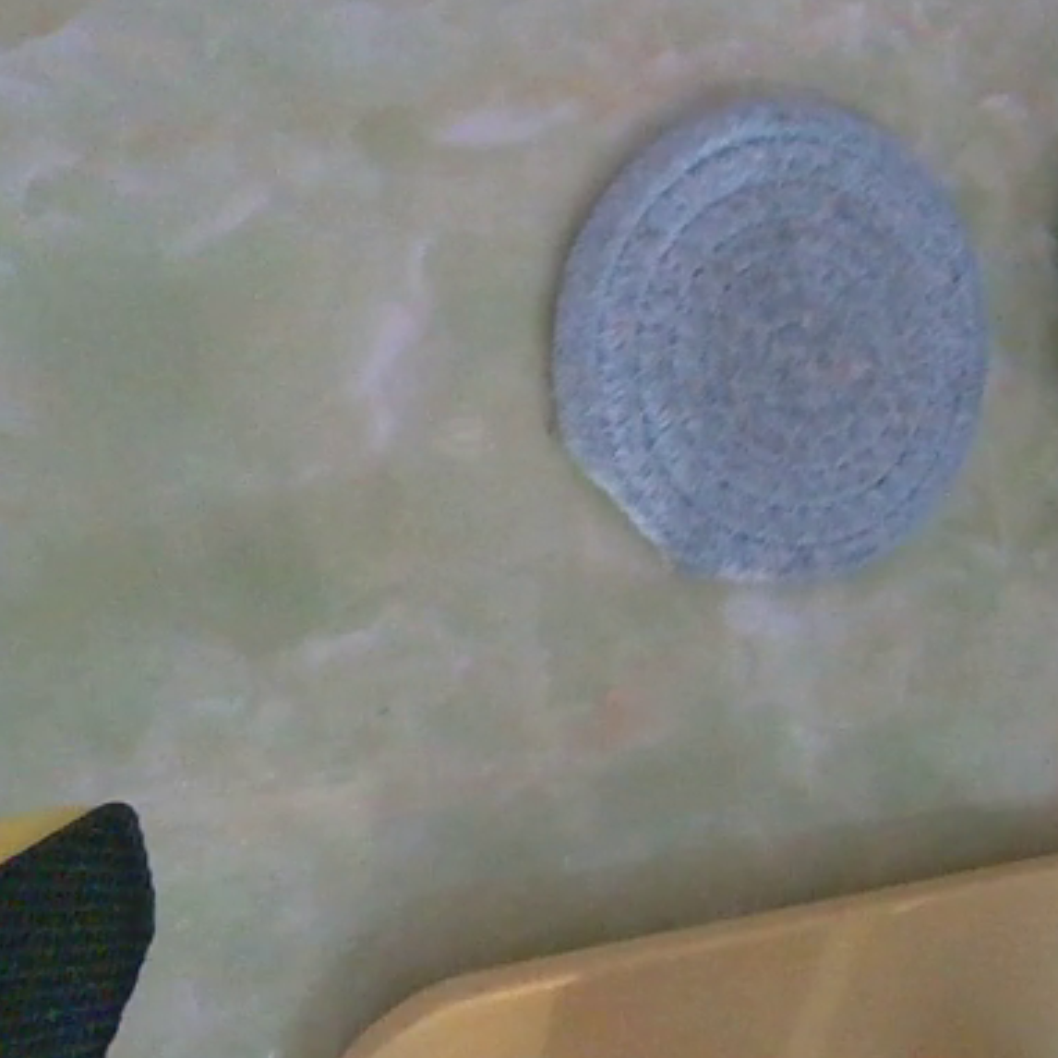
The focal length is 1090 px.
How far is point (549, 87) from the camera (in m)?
0.21
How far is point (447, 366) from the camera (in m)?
0.21
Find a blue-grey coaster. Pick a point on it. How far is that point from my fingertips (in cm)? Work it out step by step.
Where the fingertips would meet: at (663, 796), depth ≈ 9.5 cm
Blue-grey coaster: at (771, 339), depth ≈ 23.4 cm
Forward = object depth - fingertip depth = 23.4 - 9.5 = 13.9 cm
Right of the fingertips ≈ 2.5 cm
Down from the fingertips ≈ -5.5 cm
Total distance = sqrt(forward^2 + right^2 + down^2) = sqrt(13.9^2 + 2.5^2 + (-5.5)^2) = 15.2 cm
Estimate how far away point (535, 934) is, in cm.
22.8
